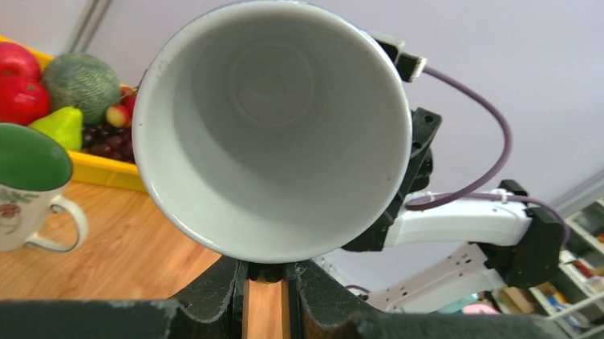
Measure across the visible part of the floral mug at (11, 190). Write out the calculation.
Real size ≈ 14.3 cm
Edge pixels: (10, 123), (12, 249)
Size in the image = √((12 - 10)² + (249 - 123)²) = 126 px
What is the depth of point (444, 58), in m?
0.665
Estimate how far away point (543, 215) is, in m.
0.421
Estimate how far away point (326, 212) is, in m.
0.109
